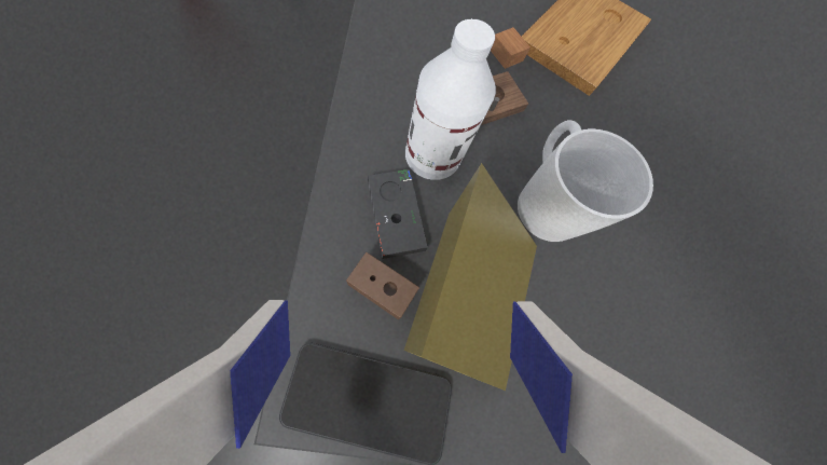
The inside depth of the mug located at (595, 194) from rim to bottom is 3.9 in.
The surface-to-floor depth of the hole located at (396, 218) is 0.6 in.
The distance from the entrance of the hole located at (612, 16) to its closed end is 0.2 in.
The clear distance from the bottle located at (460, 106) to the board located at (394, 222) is 0.3 in.
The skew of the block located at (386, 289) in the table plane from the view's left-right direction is 32°.
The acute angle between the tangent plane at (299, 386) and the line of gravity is 90°.
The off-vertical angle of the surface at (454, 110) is 30°.
